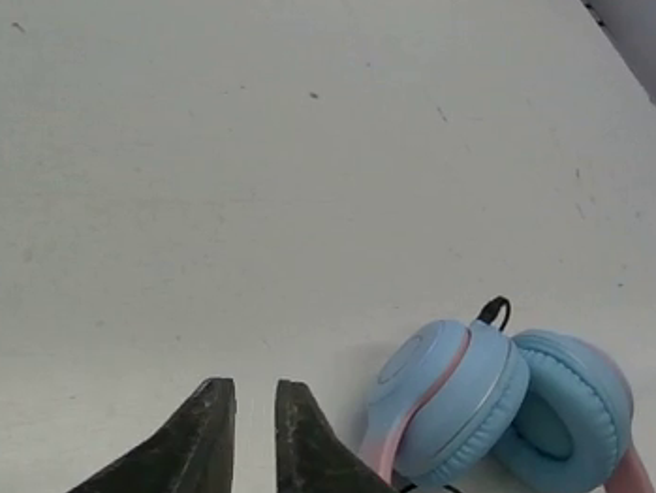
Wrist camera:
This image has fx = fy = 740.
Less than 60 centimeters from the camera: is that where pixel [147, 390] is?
Yes.
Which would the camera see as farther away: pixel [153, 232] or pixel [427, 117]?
Pixel [427, 117].
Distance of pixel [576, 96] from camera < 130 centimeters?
Yes.
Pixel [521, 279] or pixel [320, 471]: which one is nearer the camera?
Pixel [320, 471].
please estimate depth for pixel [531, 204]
57.8 centimeters.
